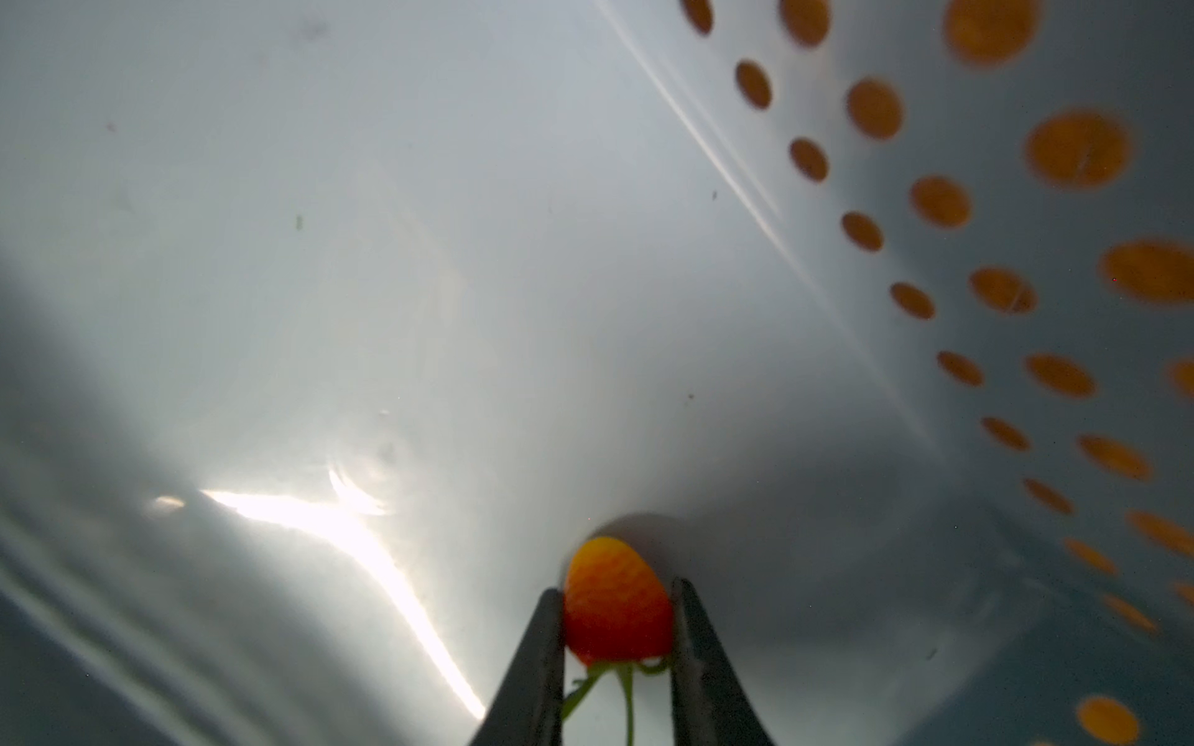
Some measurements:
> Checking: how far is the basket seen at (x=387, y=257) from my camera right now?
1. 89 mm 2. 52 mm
1
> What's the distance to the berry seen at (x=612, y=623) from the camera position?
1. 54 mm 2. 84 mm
2
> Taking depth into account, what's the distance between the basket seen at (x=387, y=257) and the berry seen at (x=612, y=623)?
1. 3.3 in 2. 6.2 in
1
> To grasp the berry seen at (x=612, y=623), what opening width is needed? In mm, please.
22 mm
